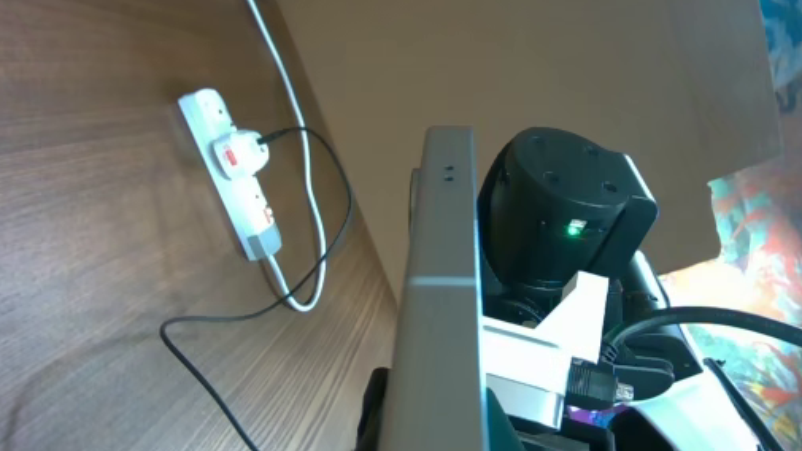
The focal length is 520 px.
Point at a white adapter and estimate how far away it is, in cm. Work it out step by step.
Pixel: (234, 154)
Opposite edges: (206, 89), (277, 249)
Apparent size = √((277 − 206)² + (249 − 89)²) = 175 px
Physical size ≈ 20.2 cm
Distance = focal length × physical size ÷ apparent size = 520 × 20.2 ÷ 175 = 60.0 cm
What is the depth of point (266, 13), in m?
0.848
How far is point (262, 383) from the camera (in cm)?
57.0
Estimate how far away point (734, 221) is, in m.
2.437
